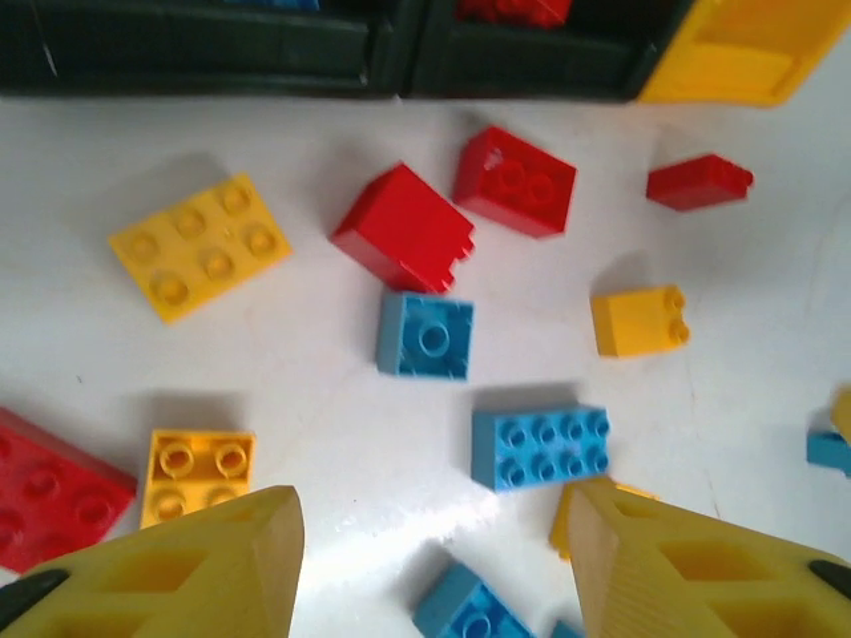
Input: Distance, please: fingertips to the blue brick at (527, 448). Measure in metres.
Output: approx 0.141m
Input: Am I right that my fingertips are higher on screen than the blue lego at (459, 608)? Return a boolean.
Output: True.
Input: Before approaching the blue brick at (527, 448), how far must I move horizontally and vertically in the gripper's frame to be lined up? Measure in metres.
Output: 0.041m right, then 0.077m down.
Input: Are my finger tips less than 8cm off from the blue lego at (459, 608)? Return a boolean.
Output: false
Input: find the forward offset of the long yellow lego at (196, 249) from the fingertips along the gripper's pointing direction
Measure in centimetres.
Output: 9.0cm forward.
